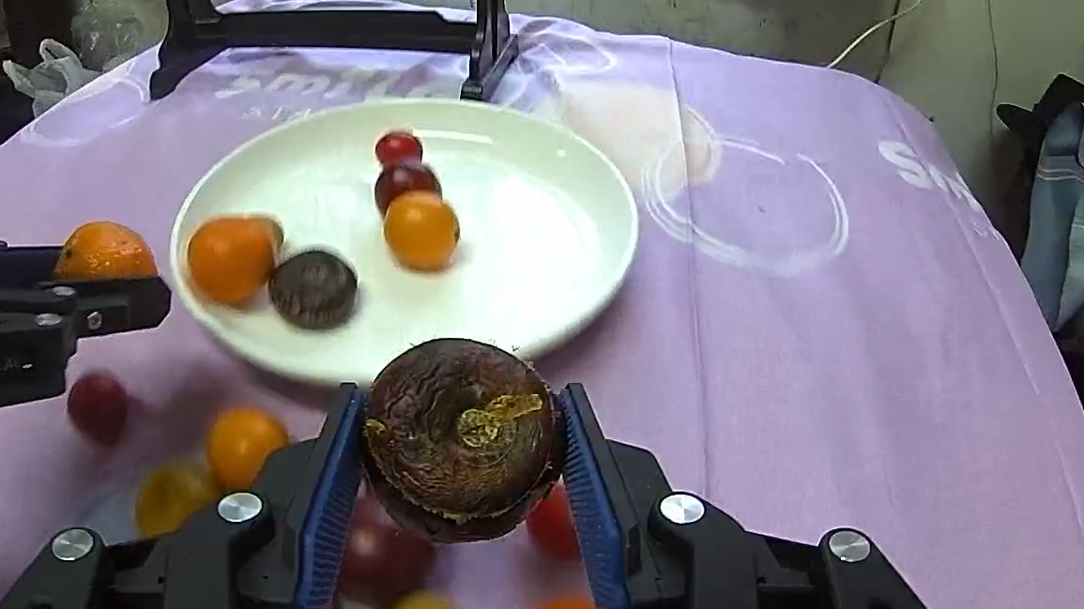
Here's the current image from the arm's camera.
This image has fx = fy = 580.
> If the photo is rotated 90 degrees clockwise, which ends up farther right: the red tomato seen at [551, 525] or the yellow-orange tomato seen at [420, 225]?
(1) the yellow-orange tomato
(2) the red tomato
(1) the yellow-orange tomato
> If this photo were rotated 180 degrees, which would then sit nearer the bottom edge, the red tomato seen at [551, 525] or the yellow-orange tomato seen at [420, 225]?
(1) the red tomato
(2) the yellow-orange tomato
(2) the yellow-orange tomato
